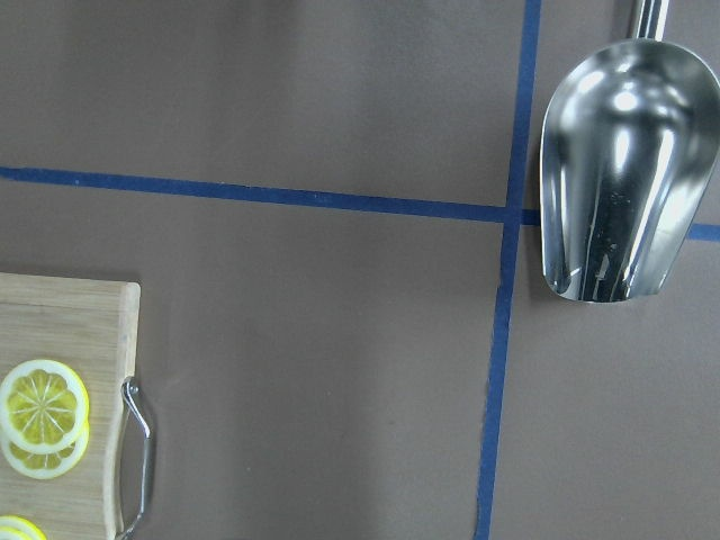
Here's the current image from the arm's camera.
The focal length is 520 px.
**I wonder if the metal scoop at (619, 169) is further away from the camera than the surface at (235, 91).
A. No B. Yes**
A. No

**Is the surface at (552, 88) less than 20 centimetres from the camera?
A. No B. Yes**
A. No

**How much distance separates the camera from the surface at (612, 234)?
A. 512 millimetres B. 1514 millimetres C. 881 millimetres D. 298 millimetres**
D. 298 millimetres

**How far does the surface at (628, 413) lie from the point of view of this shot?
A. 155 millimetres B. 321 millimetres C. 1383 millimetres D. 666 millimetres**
B. 321 millimetres

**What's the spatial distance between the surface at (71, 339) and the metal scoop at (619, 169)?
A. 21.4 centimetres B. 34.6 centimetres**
B. 34.6 centimetres

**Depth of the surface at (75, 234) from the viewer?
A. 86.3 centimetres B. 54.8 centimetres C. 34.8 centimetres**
C. 34.8 centimetres

